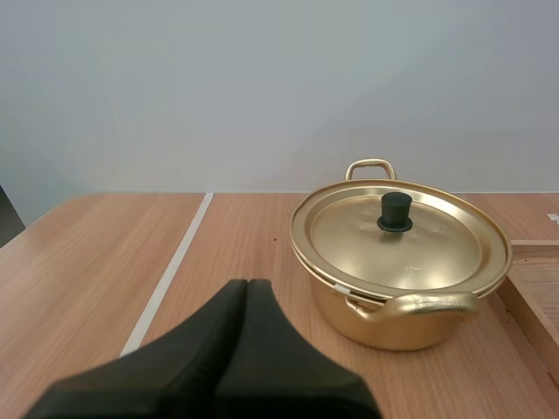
Question: What's the z-distance of the black knob at pixel <395, 212> from the camera?
[A] 0.260 m
[B] 0.518 m
Answer: A

Question: Kindly provide the distance between point <299, 291> and the black knob at pixel <395, 212>.
[A] 0.120 m
[B] 0.243 m
[C] 0.059 m
[D] 0.494 m
Answer: A

Question: Give me the depth of point <215, 218>.
[A] 0.441 m
[B] 0.095 m
[C] 0.205 m
Answer: A

Question: Depth reading at point <534, 169>?
[A] 0.638 m
[B] 0.454 m
Answer: B

Question: Point <299, 291> — depth?
[A] 0.206 m
[B] 0.321 m
Answer: B

Question: Which lies at a shorter distance from the camera: point <143, 85> or point <334, 346>?
[A] point <143, 85>
[B] point <334, 346>
Answer: B

